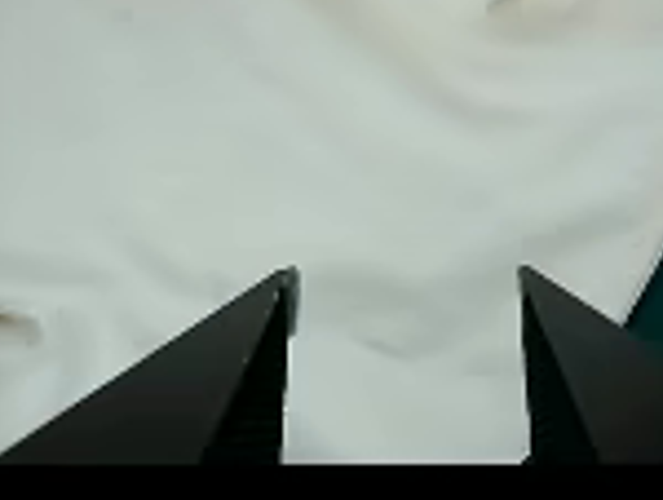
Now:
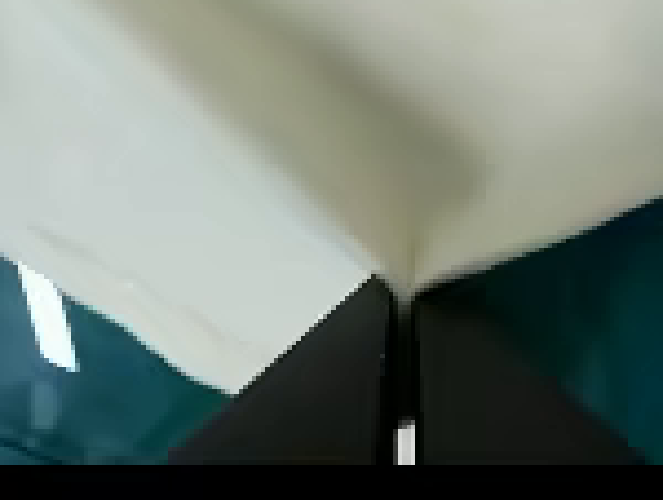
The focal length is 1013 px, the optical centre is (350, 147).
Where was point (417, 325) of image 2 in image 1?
on the gripper
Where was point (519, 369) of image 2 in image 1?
on the gripper
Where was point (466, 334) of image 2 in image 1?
on the gripper
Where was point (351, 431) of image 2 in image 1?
on the gripper
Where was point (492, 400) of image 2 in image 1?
on the gripper
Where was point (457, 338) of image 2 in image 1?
on the gripper
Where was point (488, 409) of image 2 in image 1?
on the gripper
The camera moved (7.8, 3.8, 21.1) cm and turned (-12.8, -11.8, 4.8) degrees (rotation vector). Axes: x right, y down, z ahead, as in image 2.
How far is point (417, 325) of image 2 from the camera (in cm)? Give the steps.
Match in image 1: it moves with the camera, so can't triangulate
Depth by eye ≈ 14.4 cm
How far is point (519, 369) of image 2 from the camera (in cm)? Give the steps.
Match in image 1: it moves with the camera, so can't triangulate
Depth by eye ≈ 12.5 cm
